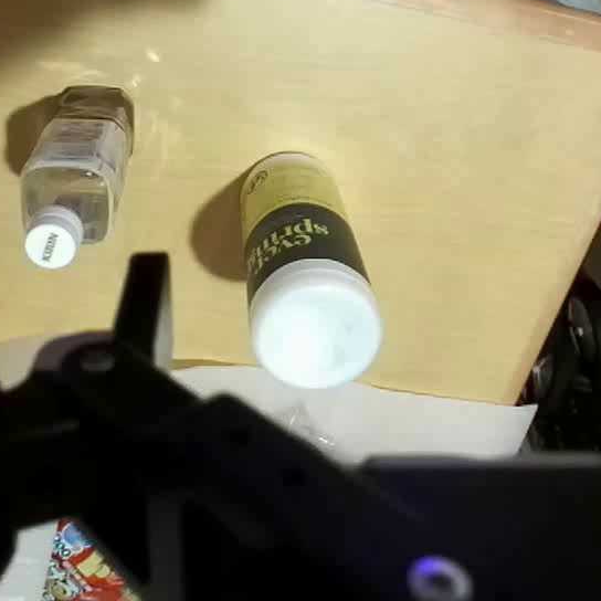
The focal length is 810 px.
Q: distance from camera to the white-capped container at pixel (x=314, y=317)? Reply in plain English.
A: Looking through the camera, the white-capped container at pixel (x=314, y=317) is about 51.2 cm away.
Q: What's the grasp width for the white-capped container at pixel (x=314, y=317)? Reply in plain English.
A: The width of the white-capped container at pixel (x=314, y=317) is 7.9 cm.
